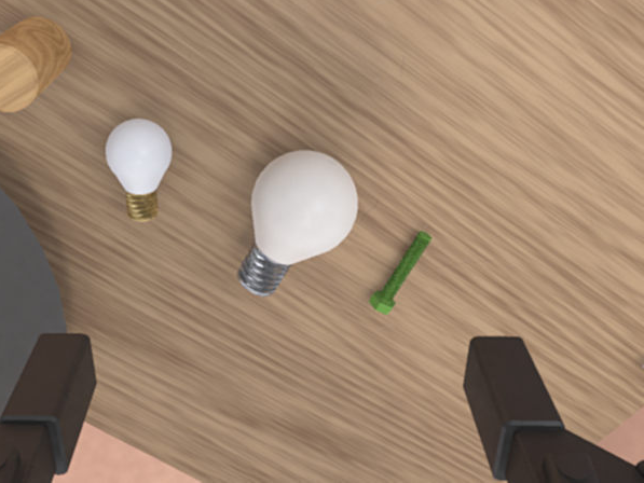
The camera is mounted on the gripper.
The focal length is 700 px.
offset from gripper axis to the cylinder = 0.080 metres left; 0.030 metres up
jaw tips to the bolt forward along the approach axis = 0.130 metres
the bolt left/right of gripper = Right
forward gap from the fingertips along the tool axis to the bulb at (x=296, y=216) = 0.101 metres
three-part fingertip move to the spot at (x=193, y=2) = 0.030 metres left; 0.040 metres up; 0.139 metres forward
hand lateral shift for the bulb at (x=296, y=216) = 0.006 metres right
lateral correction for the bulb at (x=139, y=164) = Left
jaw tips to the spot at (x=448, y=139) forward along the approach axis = 0.138 metres
